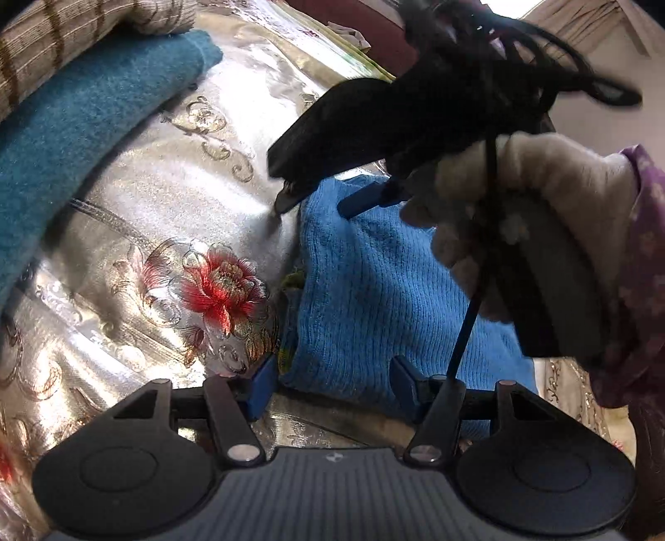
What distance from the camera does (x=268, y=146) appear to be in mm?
239

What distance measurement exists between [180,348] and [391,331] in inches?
4.72

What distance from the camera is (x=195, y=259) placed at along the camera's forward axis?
0.152m

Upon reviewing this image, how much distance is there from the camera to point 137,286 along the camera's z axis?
12.3 centimetres

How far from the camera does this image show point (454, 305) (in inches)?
9.23

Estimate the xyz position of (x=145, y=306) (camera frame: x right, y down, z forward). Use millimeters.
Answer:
(-86, 8, 121)

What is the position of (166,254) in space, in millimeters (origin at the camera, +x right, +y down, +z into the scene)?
(-86, -18, 141)

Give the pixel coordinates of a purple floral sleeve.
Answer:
(640, 271)

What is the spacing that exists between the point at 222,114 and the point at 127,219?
13.8 centimetres

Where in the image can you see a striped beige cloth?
(62, 33)

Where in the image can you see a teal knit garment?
[83,124]

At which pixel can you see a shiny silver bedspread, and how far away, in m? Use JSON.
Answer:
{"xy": [166, 199], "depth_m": 0.154}

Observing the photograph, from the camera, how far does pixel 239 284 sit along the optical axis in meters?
0.165

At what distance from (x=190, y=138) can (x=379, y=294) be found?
0.172 metres

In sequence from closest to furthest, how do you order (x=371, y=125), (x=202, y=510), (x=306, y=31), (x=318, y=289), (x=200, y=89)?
(x=202, y=510), (x=371, y=125), (x=318, y=289), (x=200, y=89), (x=306, y=31)

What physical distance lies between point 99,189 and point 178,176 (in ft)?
0.175

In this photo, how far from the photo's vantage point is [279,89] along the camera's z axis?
0.309 meters

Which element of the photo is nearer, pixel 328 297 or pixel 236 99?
pixel 328 297

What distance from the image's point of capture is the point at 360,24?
4.582 feet

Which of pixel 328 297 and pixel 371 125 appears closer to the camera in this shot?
pixel 371 125

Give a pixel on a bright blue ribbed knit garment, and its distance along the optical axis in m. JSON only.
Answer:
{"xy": [374, 283], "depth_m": 0.199}

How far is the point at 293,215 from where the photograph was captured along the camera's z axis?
0.732 ft
